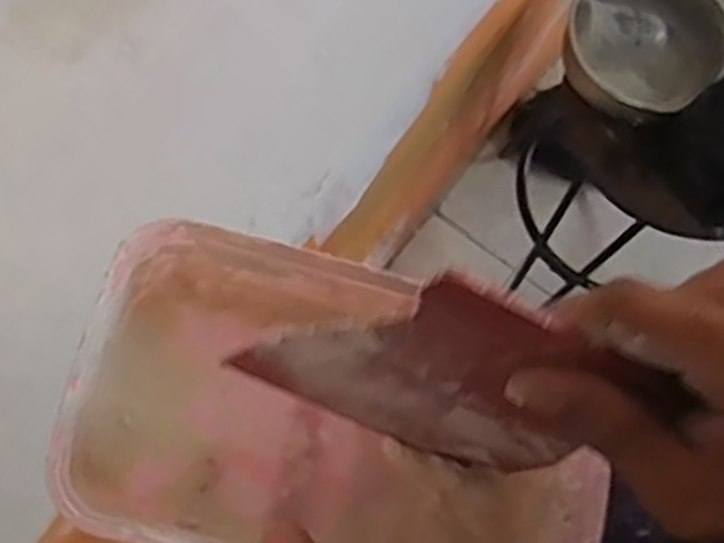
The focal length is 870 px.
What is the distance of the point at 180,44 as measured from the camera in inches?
16.09

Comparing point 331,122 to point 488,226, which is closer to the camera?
point 331,122

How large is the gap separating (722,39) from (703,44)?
0.023 m

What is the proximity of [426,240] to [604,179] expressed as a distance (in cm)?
47.4

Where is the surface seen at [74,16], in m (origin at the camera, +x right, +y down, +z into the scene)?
(-0.110, -0.097, 0.324)

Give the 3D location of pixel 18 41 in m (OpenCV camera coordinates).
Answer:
(-0.125, -0.083, 0.307)

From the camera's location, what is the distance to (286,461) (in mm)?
355

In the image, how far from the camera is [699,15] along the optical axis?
1038 mm

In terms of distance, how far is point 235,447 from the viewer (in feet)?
1.154

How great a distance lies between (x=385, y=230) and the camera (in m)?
1.259

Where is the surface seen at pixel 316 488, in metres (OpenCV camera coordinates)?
(-0.019, 0.088, 0.358)

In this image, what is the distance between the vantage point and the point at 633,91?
105.3 cm

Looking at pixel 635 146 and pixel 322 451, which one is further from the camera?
pixel 635 146

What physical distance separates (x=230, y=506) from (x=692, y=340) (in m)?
0.196

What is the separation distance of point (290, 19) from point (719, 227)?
69.4 centimetres

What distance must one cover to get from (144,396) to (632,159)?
0.794m

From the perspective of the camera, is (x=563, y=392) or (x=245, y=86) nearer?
(x=563, y=392)

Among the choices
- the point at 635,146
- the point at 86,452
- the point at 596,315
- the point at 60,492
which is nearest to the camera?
the point at 596,315

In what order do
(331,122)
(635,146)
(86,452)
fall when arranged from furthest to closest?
1. (635,146)
2. (331,122)
3. (86,452)

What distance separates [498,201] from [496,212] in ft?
0.066

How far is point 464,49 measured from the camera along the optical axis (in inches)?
39.73

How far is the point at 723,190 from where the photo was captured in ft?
3.291

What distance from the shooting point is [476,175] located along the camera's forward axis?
4.969ft
